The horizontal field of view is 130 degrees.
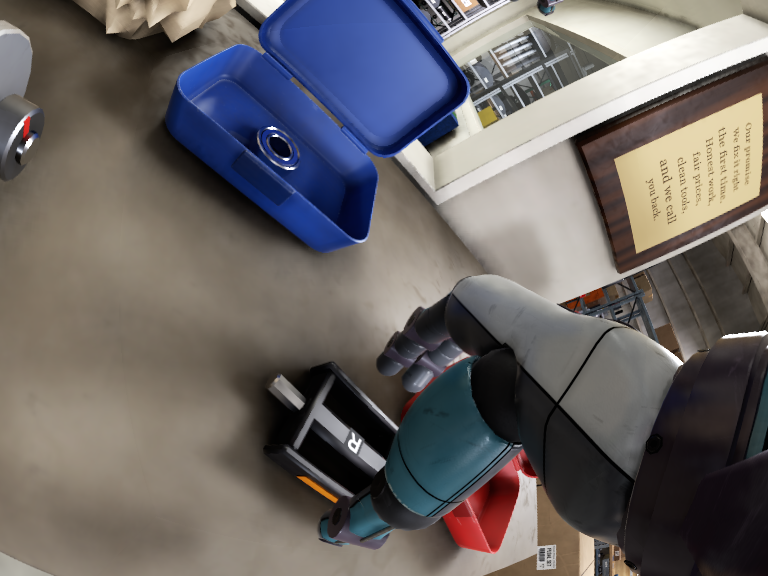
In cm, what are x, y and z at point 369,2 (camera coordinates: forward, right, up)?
(26.5, -1.5, 29.9)

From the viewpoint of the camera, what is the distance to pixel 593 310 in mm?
3263

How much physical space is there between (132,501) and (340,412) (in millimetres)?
168

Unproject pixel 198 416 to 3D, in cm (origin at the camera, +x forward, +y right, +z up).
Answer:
(16.5, -10.7, -7.4)

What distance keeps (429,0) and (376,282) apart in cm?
468.5

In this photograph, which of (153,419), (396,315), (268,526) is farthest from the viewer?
(396,315)

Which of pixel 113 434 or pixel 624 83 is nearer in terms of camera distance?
pixel 113 434

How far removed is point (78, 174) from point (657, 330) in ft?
13.210

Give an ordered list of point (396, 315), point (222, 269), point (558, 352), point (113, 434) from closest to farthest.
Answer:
point (558, 352) → point (113, 434) → point (222, 269) → point (396, 315)

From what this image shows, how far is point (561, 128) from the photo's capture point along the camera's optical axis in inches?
17.46

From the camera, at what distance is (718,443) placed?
0.031 metres

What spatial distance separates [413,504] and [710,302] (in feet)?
38.733

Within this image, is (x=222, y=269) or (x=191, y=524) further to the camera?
(x=222, y=269)

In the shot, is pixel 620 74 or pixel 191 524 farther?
pixel 620 74

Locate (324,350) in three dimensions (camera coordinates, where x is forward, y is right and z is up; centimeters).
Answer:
(26.5, -4.8, -5.0)

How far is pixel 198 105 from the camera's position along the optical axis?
23.3 centimetres

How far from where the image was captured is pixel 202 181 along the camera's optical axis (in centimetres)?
22.2

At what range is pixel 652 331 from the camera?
8.701ft

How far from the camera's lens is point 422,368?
0.788 ft

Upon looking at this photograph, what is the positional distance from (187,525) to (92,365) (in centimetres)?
9.9

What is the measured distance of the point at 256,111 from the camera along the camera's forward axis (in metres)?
0.292

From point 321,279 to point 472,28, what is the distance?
121.67 inches

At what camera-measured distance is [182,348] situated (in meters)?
0.173
